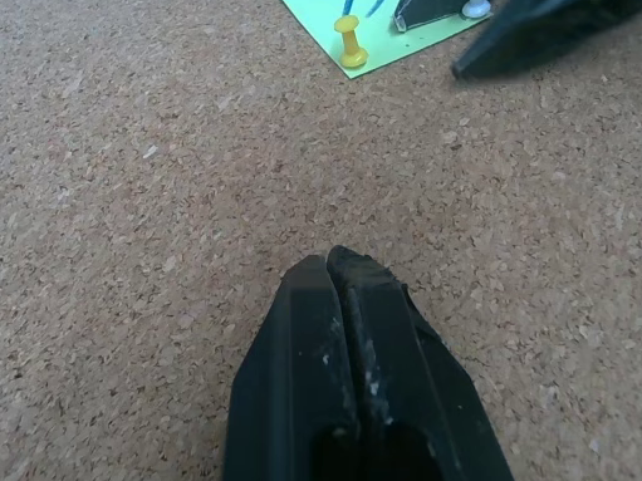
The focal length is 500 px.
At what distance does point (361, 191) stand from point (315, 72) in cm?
4.5

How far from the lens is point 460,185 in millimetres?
118

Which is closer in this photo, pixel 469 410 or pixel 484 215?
pixel 469 410

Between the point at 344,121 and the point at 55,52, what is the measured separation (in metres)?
0.10

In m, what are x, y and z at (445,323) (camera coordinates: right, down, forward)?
(0.024, 0.016, 0.099)

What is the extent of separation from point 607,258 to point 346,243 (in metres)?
0.05

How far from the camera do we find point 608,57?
0.14 meters

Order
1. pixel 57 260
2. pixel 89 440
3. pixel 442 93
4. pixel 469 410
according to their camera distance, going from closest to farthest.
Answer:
pixel 469 410
pixel 89 440
pixel 57 260
pixel 442 93

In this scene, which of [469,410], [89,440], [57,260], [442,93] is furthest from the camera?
[442,93]

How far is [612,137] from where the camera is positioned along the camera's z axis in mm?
124

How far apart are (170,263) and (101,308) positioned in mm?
17

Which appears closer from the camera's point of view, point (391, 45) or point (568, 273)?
point (568, 273)

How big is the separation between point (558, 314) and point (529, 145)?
45 mm

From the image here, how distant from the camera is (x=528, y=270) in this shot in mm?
105

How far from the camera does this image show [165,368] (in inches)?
3.79

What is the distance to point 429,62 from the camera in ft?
0.47

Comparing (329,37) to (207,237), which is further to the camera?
(329,37)

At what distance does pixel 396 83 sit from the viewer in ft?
0.45

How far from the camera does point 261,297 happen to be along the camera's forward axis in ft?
0.34

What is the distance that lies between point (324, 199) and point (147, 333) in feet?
0.16

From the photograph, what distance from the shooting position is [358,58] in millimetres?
140

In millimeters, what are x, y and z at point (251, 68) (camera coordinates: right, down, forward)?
(-21, -51, 144)

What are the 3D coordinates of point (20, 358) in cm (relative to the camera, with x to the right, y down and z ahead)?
(-6.2, 2.5, 9.8)
